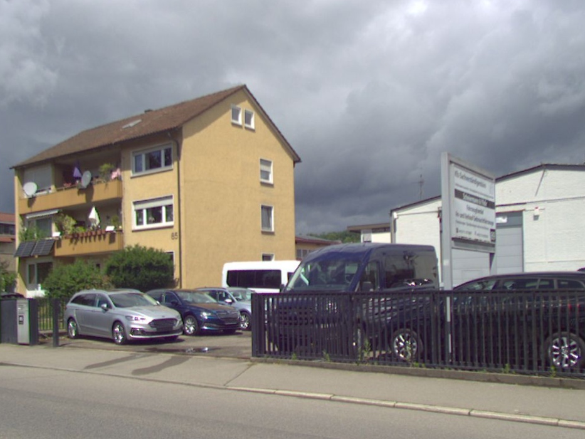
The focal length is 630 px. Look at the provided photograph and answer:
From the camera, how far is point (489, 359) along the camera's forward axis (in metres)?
9.90

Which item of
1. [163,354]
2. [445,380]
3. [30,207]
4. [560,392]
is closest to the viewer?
[560,392]

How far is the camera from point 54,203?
1419 inches

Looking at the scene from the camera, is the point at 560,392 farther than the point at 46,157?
No

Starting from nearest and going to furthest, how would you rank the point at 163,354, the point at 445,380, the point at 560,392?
the point at 560,392 → the point at 445,380 → the point at 163,354

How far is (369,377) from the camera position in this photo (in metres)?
10.1

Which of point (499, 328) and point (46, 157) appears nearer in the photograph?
point (499, 328)

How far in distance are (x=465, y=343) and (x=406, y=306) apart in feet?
3.92

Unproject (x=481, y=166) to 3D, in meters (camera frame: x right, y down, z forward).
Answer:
(3.65, -0.98, 12.60)

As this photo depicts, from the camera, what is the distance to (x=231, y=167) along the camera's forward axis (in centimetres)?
3369

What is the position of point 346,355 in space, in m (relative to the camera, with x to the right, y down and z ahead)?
(1.13, 2.78, 13.13)

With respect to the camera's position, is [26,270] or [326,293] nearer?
[326,293]

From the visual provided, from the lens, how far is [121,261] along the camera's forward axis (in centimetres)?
2842

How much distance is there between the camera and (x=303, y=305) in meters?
12.2

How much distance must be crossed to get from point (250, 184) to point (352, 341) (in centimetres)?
2287

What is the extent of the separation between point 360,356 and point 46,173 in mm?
31124

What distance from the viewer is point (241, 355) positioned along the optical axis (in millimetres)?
13461

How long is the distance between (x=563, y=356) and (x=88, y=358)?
9.98m

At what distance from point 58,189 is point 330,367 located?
97.1 ft

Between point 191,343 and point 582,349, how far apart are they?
10.4m

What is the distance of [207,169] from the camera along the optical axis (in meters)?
32.1

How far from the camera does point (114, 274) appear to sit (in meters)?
28.5

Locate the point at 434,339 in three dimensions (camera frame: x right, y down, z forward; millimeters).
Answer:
(2382, 1974, 10648)
